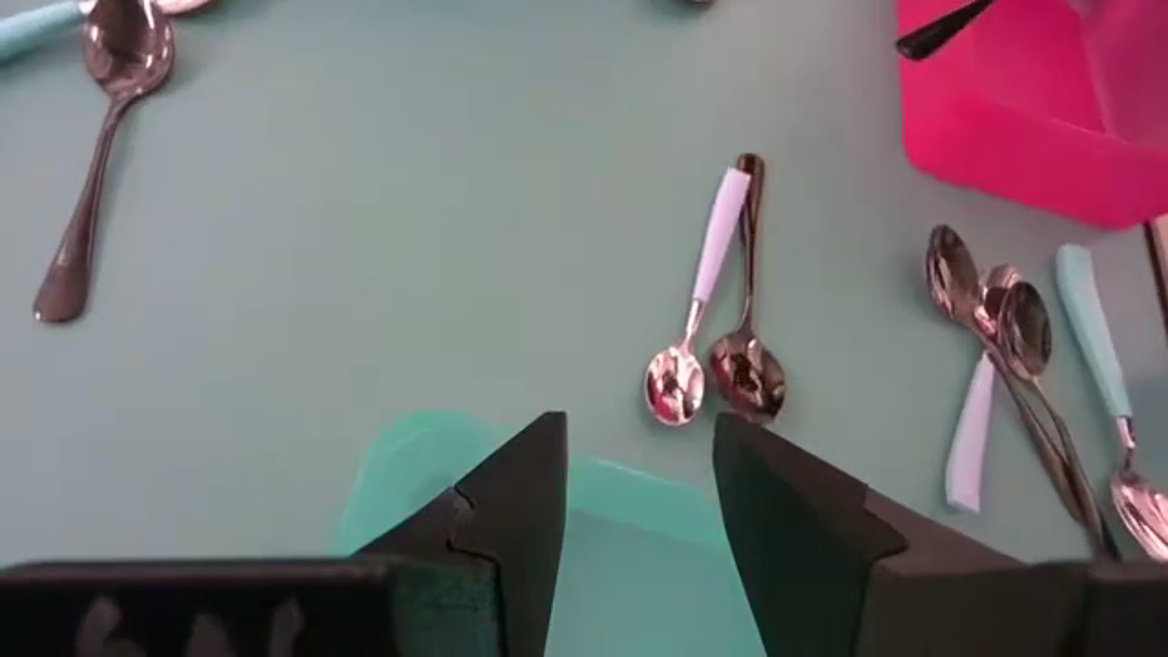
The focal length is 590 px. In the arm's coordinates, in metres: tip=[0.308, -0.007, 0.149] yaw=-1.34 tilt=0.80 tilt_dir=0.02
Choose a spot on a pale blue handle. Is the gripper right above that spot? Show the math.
Pale blue handle: pixel (1072, 258)
Going straight down, the gripper lands at: (537, 532)
Gap right in the picture ~ 0.322 m
Gap up in the picture ~ 0.164 m
Picture right, in the arm's axes = (cos(yaw), sin(yaw)) = (cos(-1.34), sin(-1.34)) = (0.229, -0.973)
Picture up, in the arm's axes = (-sin(yaw), cos(yaw)) = (0.973, 0.229)
Move = gap right * picture right + gap up * picture up = 0.322 * (0.229, -0.973) + 0.164 * (0.973, 0.229) = (0.233, -0.276) m
New position = tip + move = (0.308, -0.007) + (0.233, -0.276) = (0.541, -0.283) m
Distance to move = sqrt(0.233**2 + (-0.276)**2) = 0.361 m
Lined up (within 0.02 m)? 0.361 >= 0.02, so no
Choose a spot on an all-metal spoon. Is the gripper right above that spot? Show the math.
All-metal spoon: pixel (128, 37)
Going straight down, the gripper lands at: (537, 532)
Gap right in the picture ~ -0.208 m
Gap up in the picture ~ 0.220 m
Picture right, in the arm's axes = (cos(yaw), sin(yaw)) = (cos(-1.34), sin(-1.34)) = (0.229, -0.973)
Picture up, in the arm's axes = (-sin(yaw), cos(yaw)) = (0.973, 0.229)
Move = gap right * picture right + gap up * picture up = -0.208 * (0.229, -0.973) + 0.220 * (0.973, 0.229) = (0.166, 0.253) m
New position = tip + move = (0.308, -0.007) + (0.166, 0.253) = (0.474, 0.246) m
Distance to move = sqrt(0.166**2 + 0.253**2) = 0.303 m
Lined up (within 0.02 m)? 0.303 >= 0.02, so no
